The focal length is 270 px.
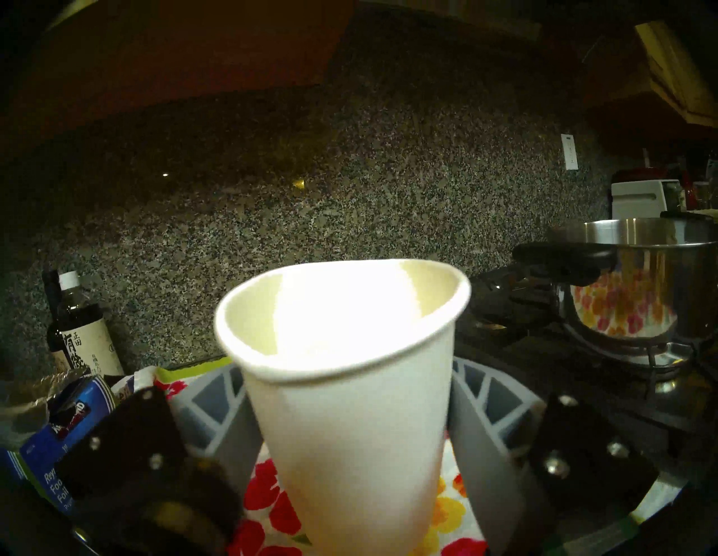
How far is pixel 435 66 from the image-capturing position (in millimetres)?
549

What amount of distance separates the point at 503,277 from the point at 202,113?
64.0 cm

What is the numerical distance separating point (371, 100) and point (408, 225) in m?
0.262

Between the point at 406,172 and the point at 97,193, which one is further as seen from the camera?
the point at 406,172

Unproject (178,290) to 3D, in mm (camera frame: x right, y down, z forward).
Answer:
(-307, 20, 439)

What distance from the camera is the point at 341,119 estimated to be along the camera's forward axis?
19.60 inches

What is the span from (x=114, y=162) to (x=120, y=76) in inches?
5.83

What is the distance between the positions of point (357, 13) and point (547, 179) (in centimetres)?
65.0

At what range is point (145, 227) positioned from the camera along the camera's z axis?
16.11 inches

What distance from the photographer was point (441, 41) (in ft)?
1.791

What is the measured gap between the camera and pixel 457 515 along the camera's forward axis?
0.142 m

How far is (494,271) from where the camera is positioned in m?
0.582

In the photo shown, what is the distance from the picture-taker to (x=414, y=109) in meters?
0.546

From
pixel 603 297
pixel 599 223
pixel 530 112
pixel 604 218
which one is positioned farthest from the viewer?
pixel 604 218

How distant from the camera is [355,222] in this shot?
20.96 inches

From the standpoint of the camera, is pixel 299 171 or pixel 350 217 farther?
pixel 350 217

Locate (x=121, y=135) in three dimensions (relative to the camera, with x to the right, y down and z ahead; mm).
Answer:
(-399, -243, 374)

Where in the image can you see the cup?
[349,419]
